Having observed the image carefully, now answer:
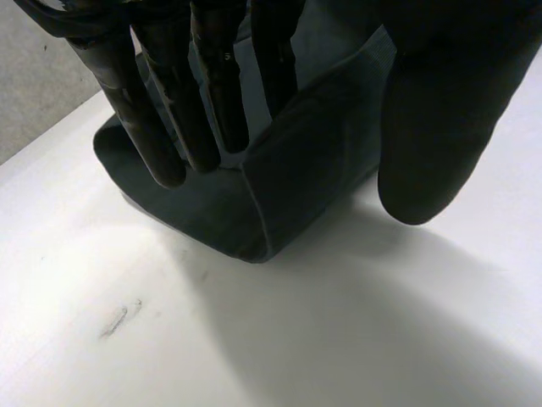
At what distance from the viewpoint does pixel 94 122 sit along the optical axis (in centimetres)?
48.8

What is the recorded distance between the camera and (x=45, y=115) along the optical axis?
0.593 meters

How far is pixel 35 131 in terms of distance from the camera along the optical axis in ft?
1.943

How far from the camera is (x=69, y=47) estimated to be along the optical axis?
57.7 cm

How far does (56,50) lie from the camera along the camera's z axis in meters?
0.569

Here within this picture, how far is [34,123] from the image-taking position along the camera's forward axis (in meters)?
0.588

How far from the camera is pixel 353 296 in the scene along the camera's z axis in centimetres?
19.0

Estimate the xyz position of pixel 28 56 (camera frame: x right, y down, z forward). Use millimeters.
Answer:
(-407, -251, 551)

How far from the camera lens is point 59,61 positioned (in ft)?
1.894

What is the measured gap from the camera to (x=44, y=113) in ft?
1.940
